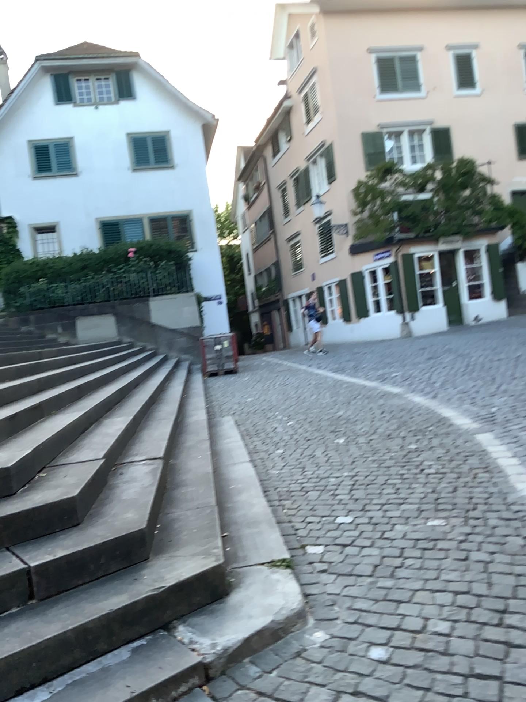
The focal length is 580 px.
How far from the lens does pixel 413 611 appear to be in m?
2.32

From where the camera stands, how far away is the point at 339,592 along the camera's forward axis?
253 cm

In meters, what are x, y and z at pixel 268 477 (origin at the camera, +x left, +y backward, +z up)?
(-0.05, -4.43, -1.02)

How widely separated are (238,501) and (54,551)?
154cm

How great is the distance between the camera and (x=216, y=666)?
6.72 feet

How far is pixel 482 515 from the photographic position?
323 centimetres

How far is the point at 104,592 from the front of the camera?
230 cm

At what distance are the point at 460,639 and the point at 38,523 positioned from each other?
184cm

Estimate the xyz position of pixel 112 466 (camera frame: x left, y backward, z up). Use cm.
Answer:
(93, -364, -77)

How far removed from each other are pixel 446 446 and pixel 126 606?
3170mm

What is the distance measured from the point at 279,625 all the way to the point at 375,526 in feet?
3.75

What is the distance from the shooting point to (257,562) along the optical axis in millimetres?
2750

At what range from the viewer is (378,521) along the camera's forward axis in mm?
3311

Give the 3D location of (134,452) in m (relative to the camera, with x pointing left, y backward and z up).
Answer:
(0.89, -4.05, -0.76)

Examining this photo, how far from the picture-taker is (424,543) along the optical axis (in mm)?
2947

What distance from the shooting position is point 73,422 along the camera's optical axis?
4332 millimetres
